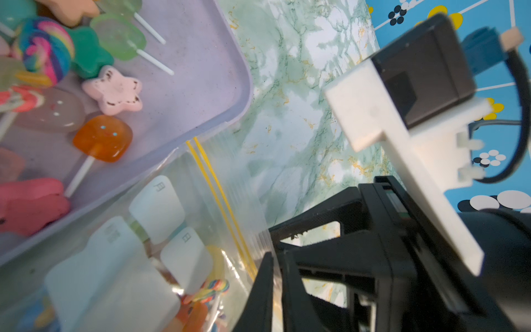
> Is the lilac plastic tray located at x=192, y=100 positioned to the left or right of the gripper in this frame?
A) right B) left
B)
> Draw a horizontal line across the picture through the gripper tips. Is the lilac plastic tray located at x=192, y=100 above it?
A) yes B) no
A)
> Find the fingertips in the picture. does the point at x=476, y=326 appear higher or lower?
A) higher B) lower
B)
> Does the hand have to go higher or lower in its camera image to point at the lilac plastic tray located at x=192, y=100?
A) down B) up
B)
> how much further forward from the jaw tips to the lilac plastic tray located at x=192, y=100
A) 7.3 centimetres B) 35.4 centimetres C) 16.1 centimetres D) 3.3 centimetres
A)
